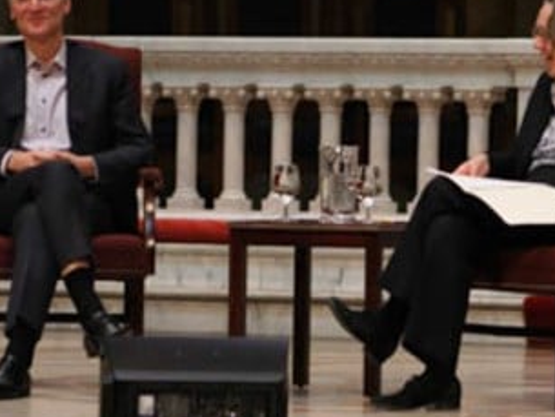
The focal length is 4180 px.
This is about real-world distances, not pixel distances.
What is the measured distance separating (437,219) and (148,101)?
5.48m

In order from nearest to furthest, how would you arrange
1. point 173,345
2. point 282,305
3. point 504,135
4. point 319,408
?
point 173,345 < point 319,408 < point 282,305 < point 504,135

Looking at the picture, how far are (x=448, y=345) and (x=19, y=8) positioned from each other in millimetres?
1819

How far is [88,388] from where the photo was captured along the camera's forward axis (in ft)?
41.7

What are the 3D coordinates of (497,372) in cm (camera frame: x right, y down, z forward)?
(76, 56, 1437)

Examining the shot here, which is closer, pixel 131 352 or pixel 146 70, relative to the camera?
pixel 131 352

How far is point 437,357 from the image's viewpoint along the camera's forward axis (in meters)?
11.6

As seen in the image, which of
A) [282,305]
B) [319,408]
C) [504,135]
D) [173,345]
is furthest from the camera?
[504,135]

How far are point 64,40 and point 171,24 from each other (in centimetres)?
1072

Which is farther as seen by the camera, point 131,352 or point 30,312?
point 30,312

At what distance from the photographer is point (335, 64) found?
54.8ft

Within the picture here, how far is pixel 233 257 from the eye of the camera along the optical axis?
12348 millimetres

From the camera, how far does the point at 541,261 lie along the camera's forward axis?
11.8 metres

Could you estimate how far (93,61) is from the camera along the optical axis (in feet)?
41.8

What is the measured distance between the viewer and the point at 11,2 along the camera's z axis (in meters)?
12.5

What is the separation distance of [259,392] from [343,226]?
3.60m

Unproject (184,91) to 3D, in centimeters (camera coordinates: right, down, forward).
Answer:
(-38, -47, 1702)

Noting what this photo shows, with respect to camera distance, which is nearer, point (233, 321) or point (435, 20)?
point (233, 321)

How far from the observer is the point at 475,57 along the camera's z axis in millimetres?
16440

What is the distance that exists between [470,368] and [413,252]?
2.94m

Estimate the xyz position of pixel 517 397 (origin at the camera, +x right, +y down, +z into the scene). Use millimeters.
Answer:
(728, 574, 12676)

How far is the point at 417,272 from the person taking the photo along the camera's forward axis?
38.4 feet

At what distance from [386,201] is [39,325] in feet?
16.4
